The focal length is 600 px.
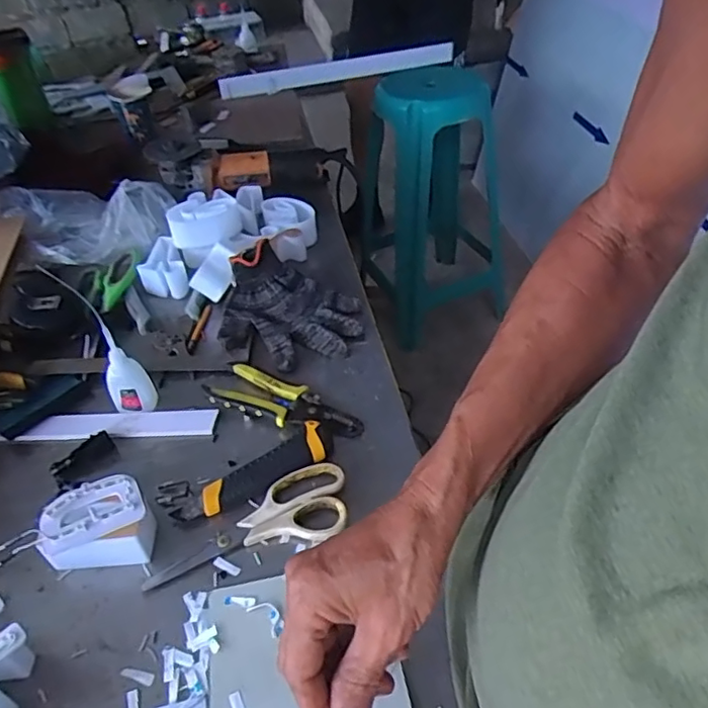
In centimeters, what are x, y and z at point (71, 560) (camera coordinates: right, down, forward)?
(-23.9, 17.5, 50.7)

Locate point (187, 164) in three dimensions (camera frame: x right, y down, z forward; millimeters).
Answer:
(-259, -295, 934)

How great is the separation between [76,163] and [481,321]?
3.989 feet

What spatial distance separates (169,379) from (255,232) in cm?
29.1

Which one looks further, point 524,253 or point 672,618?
point 524,253

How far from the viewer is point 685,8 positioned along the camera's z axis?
261 millimetres

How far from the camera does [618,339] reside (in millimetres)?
396

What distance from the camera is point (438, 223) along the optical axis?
205.1cm

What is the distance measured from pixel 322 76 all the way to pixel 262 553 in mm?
1102

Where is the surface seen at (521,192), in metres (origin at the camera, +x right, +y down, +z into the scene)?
(0.531, -0.511, 1.900)

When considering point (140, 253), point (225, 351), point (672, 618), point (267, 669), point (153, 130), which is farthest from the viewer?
point (153, 130)

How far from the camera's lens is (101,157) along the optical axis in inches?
41.81

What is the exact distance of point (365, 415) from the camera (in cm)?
62.4

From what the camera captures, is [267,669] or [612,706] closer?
[612,706]

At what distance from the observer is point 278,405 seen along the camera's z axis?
0.626 m

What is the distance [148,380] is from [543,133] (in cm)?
166.1

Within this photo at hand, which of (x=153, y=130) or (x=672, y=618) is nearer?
(x=672, y=618)

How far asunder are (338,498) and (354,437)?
0.263ft

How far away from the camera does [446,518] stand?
0.329 metres

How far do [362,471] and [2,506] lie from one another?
13.55 inches

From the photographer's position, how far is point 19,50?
1.032 m

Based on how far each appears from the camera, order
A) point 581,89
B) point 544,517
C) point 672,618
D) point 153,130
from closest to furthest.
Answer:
point 672,618 → point 544,517 → point 153,130 → point 581,89

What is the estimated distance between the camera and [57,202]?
2.915ft
